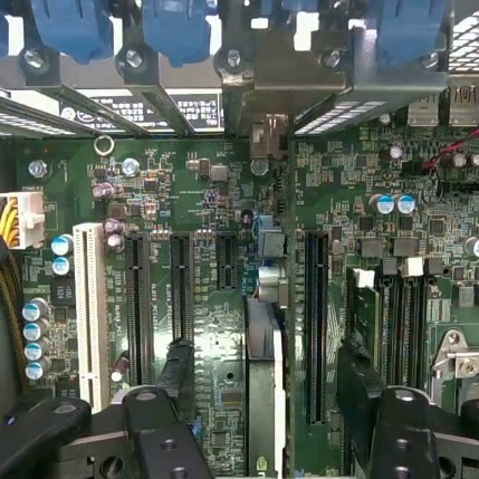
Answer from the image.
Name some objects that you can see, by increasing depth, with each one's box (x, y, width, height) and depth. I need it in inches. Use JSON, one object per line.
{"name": "silver capacitor", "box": [92, 182, 23, 18], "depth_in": 7.4}
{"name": "white PCI slot", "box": [73, 223, 38, 190], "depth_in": 7.4}
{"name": "silver capacitor", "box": [22, 297, 28, 25], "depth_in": 7.7}
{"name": "silver capacitor", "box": [22, 318, 28, 24], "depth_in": 7.7}
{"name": "silver capacitor", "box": [23, 337, 28, 25], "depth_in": 7.7}
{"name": "black expansion slot", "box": [125, 233, 30, 153], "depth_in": 7.7}
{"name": "black expansion slot", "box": [215, 232, 23, 58], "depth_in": 7.7}
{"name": "silver capacitor", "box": [26, 356, 25, 25], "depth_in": 7.7}
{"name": "black expansion slot", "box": [305, 231, 24, 193], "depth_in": 7.8}
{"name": "black expansion slot", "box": [170, 233, 24, 109], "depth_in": 7.9}

